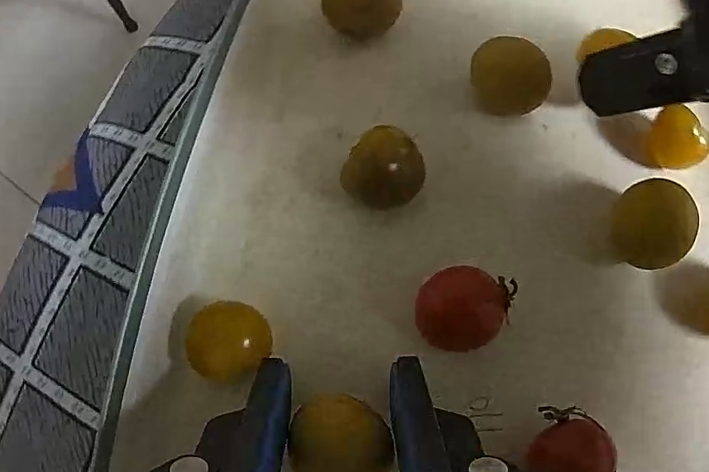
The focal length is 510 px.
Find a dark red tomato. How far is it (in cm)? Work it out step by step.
Pixel: (462, 305)
Endpoints: (417, 294), (504, 324)
Apparent span = √((504 - 417)² + (324 - 294)²) = 92 px
True span ≈ 2.2 cm
Depth = focal length × true span / apparent span = 510 × 2.2 / 92 = 12.2 cm
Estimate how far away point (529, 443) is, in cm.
11.9
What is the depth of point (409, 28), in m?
0.169
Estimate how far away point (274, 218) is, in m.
0.146
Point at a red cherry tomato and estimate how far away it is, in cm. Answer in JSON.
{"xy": [572, 458], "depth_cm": 10.3}
